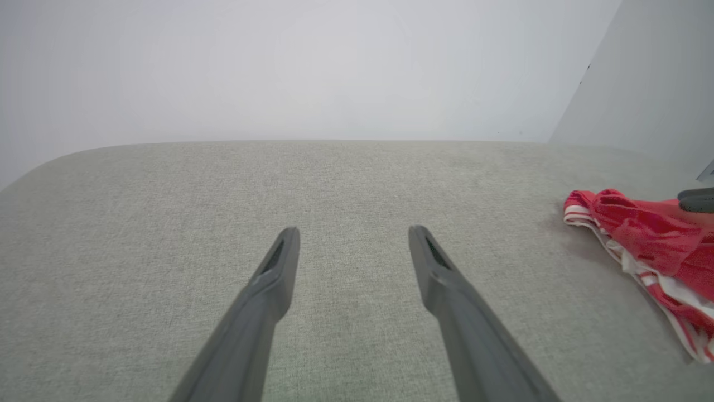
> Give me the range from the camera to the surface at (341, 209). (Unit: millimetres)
Depth: 271 millimetres.
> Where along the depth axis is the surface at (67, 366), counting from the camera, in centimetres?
Approximately 15.1 centimetres.
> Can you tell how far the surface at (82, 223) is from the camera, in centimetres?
It's roughly 24.4 centimetres from the lens.
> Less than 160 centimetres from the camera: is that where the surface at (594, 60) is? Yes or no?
yes
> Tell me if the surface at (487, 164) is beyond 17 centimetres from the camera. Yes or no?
yes
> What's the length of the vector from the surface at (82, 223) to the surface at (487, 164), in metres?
My estimate is 0.455 metres.
